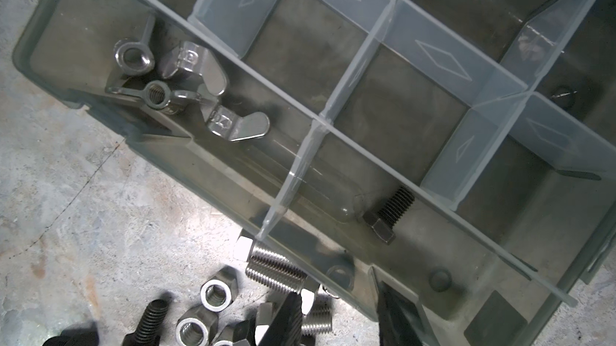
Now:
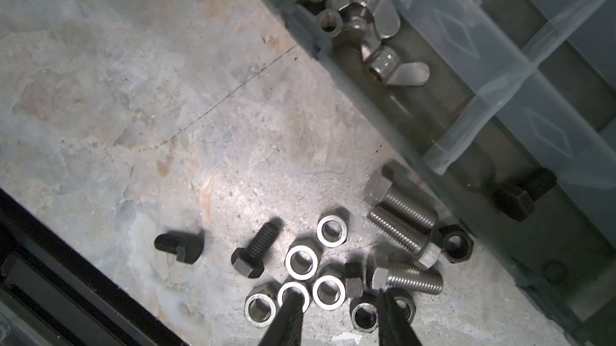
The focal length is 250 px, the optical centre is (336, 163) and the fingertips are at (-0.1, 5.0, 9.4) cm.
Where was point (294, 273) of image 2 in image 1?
out of view
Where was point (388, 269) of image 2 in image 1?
[269, 324]
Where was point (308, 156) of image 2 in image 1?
[182, 224]
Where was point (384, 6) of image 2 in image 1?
[208, 66]
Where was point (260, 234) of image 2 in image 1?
[144, 317]
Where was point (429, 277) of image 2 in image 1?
[318, 318]
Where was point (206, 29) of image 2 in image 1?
[49, 119]
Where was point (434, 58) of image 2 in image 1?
[279, 100]
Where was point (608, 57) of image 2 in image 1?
[434, 70]
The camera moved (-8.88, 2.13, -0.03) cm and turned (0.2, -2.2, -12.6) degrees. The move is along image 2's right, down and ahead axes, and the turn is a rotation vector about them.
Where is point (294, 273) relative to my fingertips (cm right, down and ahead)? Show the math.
In image 1: out of view, so can't triangulate
Depth by eye ≈ 17.4 cm
Right of the camera ≈ -2.9 cm
Down from the camera ≈ 7.2 cm
Offset = (right, down, depth) - fingertips = (-2.9, 7.2, 17.4) - (-0.1, 5.0, 9.4) = (-2.8, 2.2, 8.0) cm
Would the fingertips close on that exact spot? no
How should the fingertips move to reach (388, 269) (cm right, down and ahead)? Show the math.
In image 1: (269, 324)
Lens distortion: small
With the camera's turn undone = (269, 324) rotated by (-0.2, 2.2, 12.6) degrees = (246, 306)
Shift in x = 246 - 388 = -142 px
Pixels from centre = 246 - 336 = -90 px
Depth = (focal length * move right - pixels from centre * move ahead) / shift = (250 * (-8.88) - (-90) * (-0.03)) / (-142) = (-2220 - 2.7) / (-142) = -2222.7 / (-142) = 15.7 cm
Right of the camera ≈ 3.3 cm
Down from the camera ≈ 6.2 cm
Offset = (right, down, depth) - fingertips = (3.3, 6.2, 15.7) - (-0.1, 5.0, 9.4) = (3.4, 1.2, 6.3) cm
Would the fingertips close on that exact spot? no
